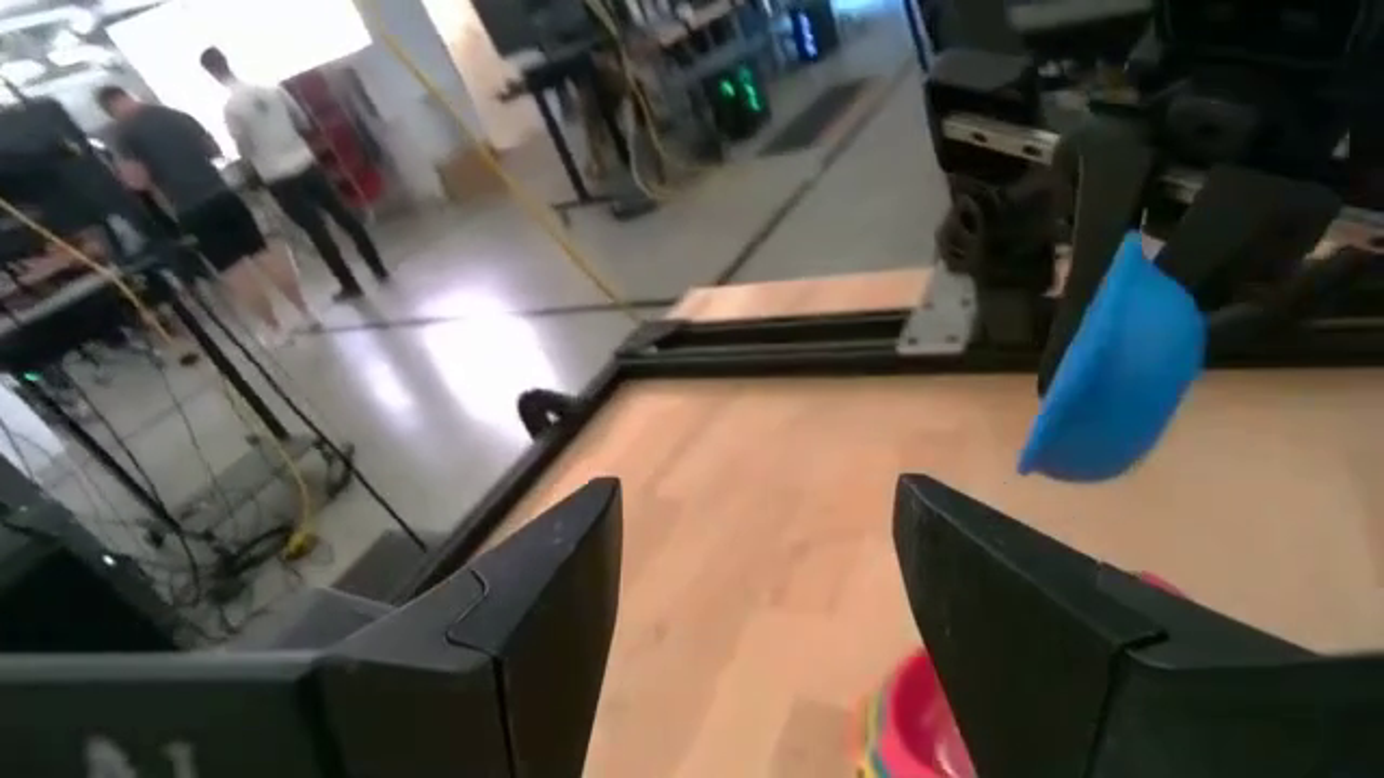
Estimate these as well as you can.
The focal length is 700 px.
real length of the blue cup, in mm? Tell me briefly. Roughly 48 millimetres at its longest.
What's the distance from my viewpoint to the blue cup, in mm? Tell me briefly. I'd estimate 142 millimetres.
